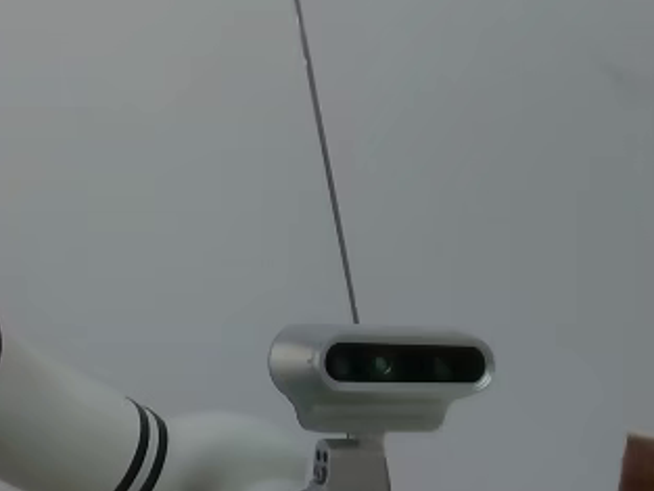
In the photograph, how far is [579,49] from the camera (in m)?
0.94

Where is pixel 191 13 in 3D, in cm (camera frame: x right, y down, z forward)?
(-9.5, -16.3, 88.3)

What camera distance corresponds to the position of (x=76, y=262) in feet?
2.81

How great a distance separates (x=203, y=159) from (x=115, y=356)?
14.5 cm

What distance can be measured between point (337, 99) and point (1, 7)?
23.9 cm

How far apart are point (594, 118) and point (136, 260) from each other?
351mm

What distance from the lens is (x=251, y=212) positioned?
2.897 feet

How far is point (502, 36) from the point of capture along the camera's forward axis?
0.93 meters

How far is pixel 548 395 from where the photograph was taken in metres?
0.92

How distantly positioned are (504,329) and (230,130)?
242mm

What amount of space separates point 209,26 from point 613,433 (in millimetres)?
411

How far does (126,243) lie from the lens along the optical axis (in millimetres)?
863

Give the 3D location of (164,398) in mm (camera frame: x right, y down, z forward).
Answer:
(-108, 101, 859)

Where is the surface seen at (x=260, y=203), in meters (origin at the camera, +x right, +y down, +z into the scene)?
(-0.047, -0.029, 0.884)

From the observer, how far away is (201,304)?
871 mm

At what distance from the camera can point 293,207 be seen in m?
0.89

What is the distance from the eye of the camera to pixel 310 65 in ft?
2.95

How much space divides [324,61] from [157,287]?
0.655ft
